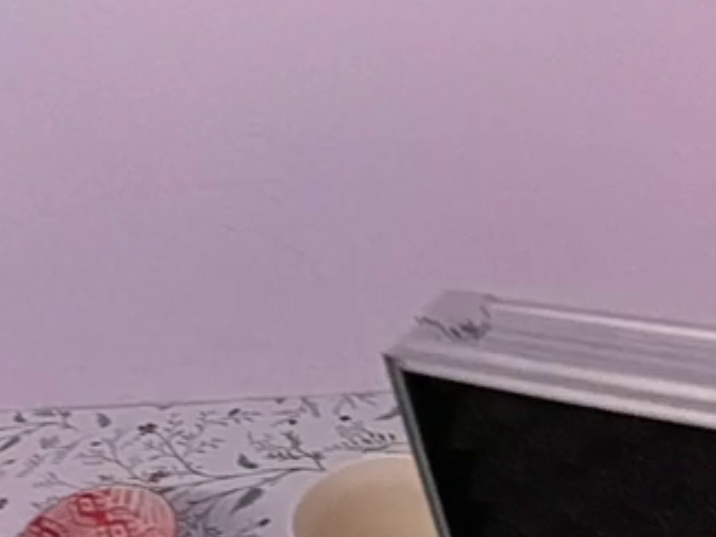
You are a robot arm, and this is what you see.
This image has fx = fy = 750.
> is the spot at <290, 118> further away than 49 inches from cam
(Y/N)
N
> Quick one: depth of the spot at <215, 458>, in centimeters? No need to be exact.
57 centimeters
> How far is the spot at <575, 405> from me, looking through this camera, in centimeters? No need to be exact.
16 centimeters
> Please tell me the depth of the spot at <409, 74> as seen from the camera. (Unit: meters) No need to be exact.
0.51 meters
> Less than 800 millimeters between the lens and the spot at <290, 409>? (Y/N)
Y
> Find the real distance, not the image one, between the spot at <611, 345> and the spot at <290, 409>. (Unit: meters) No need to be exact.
0.48 meters
